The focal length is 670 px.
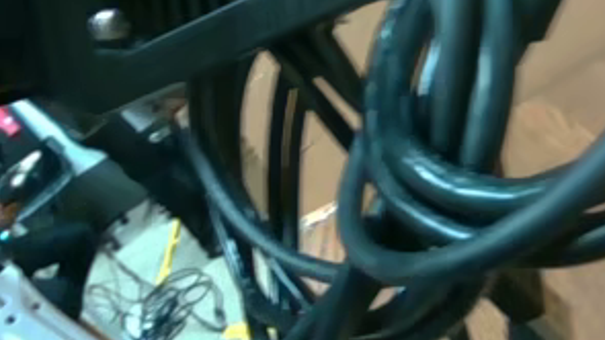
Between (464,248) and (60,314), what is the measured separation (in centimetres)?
39.9

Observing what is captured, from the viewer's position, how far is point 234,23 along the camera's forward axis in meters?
0.127

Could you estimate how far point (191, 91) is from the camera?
14.9cm

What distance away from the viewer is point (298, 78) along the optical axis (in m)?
0.139

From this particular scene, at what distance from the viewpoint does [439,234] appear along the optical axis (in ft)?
0.274

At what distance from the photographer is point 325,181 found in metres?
0.987

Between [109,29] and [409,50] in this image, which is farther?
[109,29]

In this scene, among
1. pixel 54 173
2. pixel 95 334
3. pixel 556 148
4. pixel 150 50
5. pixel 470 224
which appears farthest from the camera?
pixel 54 173

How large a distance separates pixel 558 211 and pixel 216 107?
95 mm

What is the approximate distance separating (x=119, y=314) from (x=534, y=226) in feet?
10.234

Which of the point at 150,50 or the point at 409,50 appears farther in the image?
the point at 150,50

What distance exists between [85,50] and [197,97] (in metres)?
0.026

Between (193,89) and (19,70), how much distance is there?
0.133ft

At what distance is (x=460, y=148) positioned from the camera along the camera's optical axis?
0.086 m

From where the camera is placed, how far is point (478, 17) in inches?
3.25

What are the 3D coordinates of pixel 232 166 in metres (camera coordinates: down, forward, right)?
(-0.001, 0.158, -0.017)

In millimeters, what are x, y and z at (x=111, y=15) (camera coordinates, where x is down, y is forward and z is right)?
(-32, 136, -39)

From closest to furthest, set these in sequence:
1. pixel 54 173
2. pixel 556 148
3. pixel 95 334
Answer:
1. pixel 95 334
2. pixel 556 148
3. pixel 54 173

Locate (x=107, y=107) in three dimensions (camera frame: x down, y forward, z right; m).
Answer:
(-0.014, 0.145, -0.043)

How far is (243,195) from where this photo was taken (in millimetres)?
155

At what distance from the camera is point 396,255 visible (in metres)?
0.090

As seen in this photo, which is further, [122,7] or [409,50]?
[122,7]

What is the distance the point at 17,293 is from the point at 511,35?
16.02 inches
